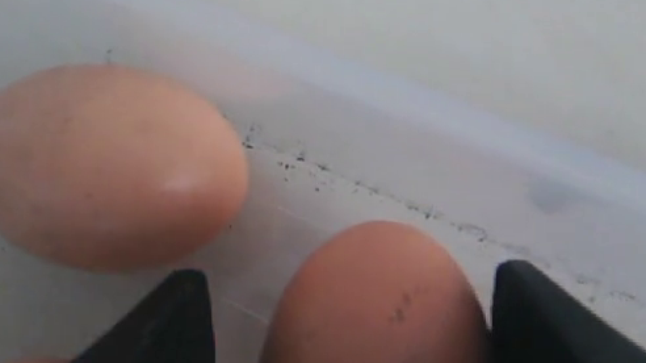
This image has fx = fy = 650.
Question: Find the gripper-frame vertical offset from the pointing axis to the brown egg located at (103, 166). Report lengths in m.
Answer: 0.025 m up

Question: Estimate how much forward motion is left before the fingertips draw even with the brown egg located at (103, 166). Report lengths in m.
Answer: Approx. 0.011 m

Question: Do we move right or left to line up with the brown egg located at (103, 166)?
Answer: Left

